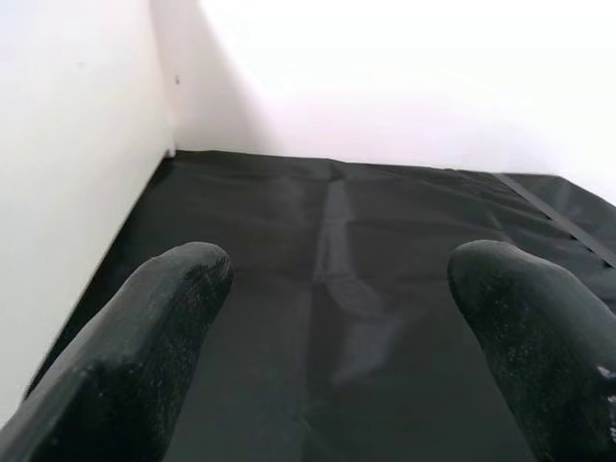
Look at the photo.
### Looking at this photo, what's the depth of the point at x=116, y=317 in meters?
0.064

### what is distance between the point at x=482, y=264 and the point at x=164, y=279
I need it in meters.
0.068

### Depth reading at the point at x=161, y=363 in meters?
0.064

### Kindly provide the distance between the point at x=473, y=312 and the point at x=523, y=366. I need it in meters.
0.019

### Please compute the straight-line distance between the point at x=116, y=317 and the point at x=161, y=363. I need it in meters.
0.011

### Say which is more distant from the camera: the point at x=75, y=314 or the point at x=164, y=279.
point at x=75, y=314

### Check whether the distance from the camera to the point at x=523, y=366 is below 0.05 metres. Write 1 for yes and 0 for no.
0

